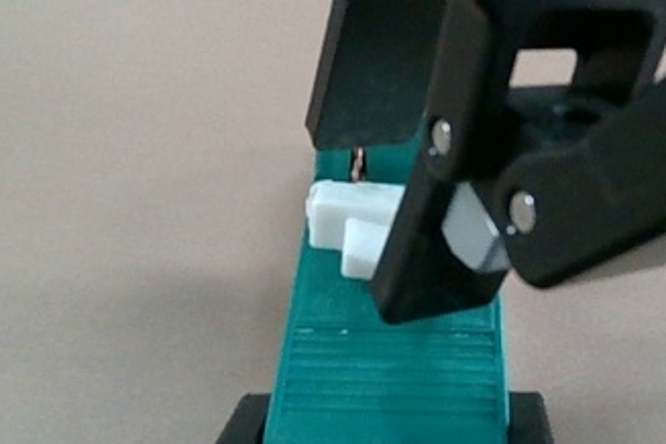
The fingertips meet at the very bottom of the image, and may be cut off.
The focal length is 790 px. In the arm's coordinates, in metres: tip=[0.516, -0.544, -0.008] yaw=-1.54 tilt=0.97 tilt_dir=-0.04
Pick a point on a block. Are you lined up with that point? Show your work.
Block: at (394, 365)
Where the gripper would land if lowered vertically: (392, 437)
Gap right in the picture ≈ -0.001 m
Gap up in the picture ≈ -0.002 m
Picture right, in the arm's axes = (cos(yaw), sin(yaw)) = (cos(-1.54), sin(-1.54)) = (0.031, -1.000)
Picture up, in the arm's axes = (-sin(yaw), cos(yaw)) = (1.000, 0.031)
Move = gap right × picture right + gap up × picture up = -0.001 × (0.031, -1.000) + (-0.002) × (1.000, 0.031) = (-0.002, 0.001) m
Target = tip + move = (0.516, -0.544) + (-0.002, 0.001) = (0.514, -0.543) m
Length of the move = √((-0.002)² + 0.001²) = 0.002 m
Lined up (within 0.02 m)? 0.002 < 0.02, so yes
